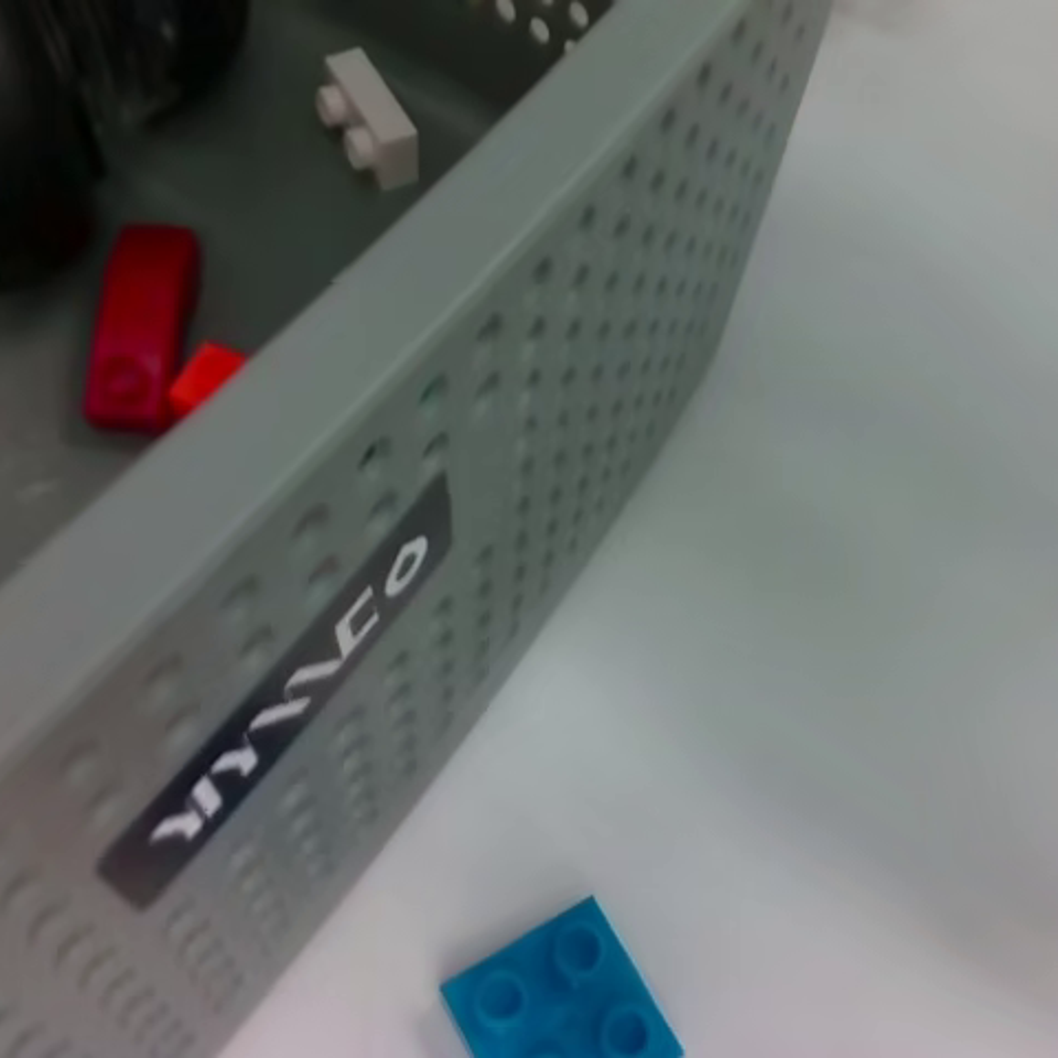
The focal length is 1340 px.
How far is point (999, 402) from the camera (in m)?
0.315
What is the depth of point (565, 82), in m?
0.130
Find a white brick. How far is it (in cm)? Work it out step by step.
Pixel: (369, 122)
Endpoints: (324, 59), (408, 183)
Size in pixels = sqrt((408 - 324)^2 + (183 - 59)^2) = 150 px
Real size ≈ 3.5 cm
Depth = focal length * real size / size in pixels = 1340 * 3.5 / 150 = 31.3 cm
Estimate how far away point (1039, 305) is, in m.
0.332
